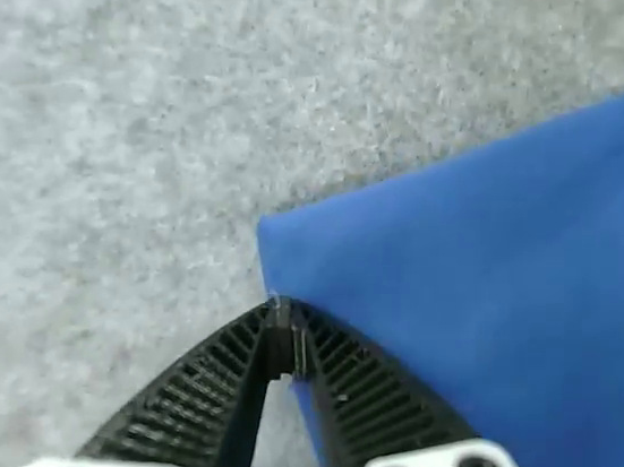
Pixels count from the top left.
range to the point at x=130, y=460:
7.8 centimetres
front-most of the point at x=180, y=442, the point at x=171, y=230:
The point at x=180, y=442
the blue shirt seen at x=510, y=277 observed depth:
13.2 centimetres
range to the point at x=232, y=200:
13.1 centimetres
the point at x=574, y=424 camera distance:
13.5 centimetres
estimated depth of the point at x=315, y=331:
11.9 centimetres
